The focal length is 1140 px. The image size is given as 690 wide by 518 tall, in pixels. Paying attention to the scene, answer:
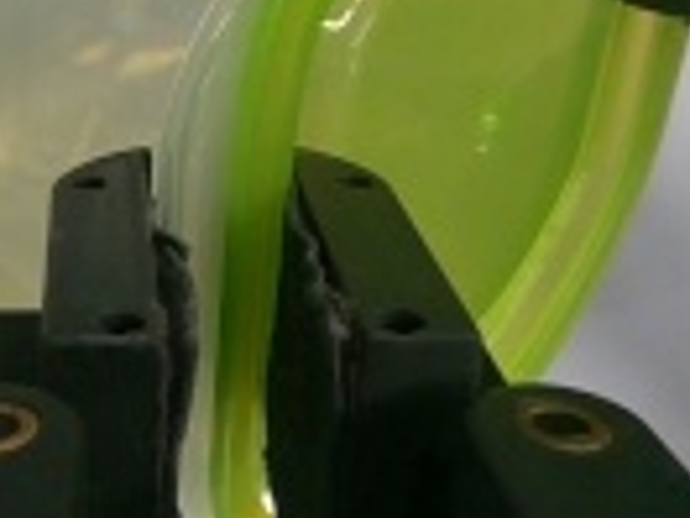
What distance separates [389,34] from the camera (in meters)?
0.138

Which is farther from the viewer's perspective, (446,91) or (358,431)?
(446,91)

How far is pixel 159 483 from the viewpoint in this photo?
7.8 cm

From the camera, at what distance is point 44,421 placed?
0.225ft

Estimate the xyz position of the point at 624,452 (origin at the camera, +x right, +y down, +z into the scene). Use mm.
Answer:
(16, 11, 73)

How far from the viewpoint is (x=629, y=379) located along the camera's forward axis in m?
0.258

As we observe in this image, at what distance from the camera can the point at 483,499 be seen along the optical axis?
71 millimetres

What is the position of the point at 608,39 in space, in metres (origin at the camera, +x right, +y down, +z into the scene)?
(0.035, -0.031, 0.167)

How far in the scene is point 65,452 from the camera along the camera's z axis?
0.066m

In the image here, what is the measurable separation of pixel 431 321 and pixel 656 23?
0.101 m

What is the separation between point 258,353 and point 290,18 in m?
0.029

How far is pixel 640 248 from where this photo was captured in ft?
0.922

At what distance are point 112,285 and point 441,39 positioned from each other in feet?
0.242

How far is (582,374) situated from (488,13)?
0.118 metres

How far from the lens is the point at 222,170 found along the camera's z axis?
9.7cm

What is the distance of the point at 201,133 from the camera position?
97mm

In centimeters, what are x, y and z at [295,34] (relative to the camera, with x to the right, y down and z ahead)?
(-0.4, -1.9, 9.5)

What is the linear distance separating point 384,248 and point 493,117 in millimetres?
74
